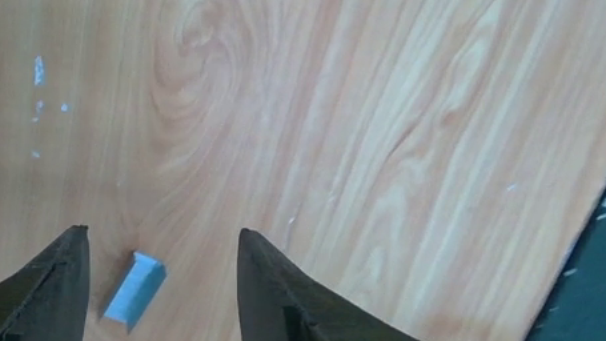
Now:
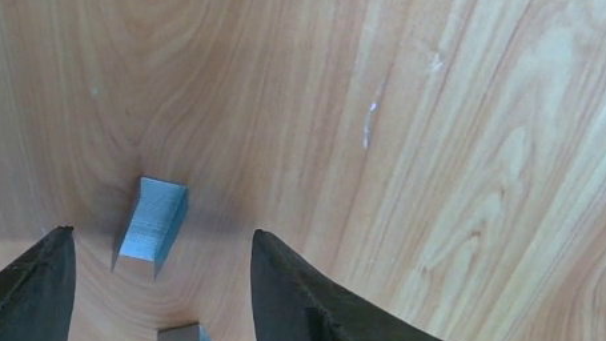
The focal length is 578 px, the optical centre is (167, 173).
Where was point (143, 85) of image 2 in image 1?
[151, 184]
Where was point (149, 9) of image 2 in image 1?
[167, 136]
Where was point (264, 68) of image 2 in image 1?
[229, 184]
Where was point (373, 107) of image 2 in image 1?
[291, 220]
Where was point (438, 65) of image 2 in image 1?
[331, 198]
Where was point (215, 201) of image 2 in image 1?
[180, 277]
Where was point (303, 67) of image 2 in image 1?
[252, 187]
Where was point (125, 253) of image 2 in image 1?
[107, 315]
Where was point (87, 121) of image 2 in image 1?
[108, 204]
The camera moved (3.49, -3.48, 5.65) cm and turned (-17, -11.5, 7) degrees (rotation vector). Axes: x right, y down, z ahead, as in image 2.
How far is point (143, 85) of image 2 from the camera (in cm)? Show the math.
Same point in image 1: (151, 184)
Lens distortion: small
With the camera's turn undone = (151, 184) rotated by (17, 11.5, -7) degrees = (261, 1)
Disparity in x = 261 - 143 = 118 px
Pixels from centre = 261 - 167 = 94 px
Depth = (focal length * move right - pixels from centre * move ahead) / disparity = (578 * 3.49 - 94 * 5.65) / 118 = (2017.22 - 531.1) / 118 = 1486.12 / 118 = 12.6 cm
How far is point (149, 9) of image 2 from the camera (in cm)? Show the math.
Same point in image 1: (167, 136)
Lens distortion: small
With the camera's turn undone = (167, 136) rotated by (17, 11.5, -7) degrees = (273, -55)
Disparity in x = 273 - 149 = 124 px
Pixels from centre = 273 - 167 = 106 px
Depth = (focal length * move right - pixels from centre * move ahead) / disparity = (578 * 3.49 - 106 * 5.65) / 124 = (2017.22 - 598.9) / 124 = 1418.32 / 124 = 11.4 cm
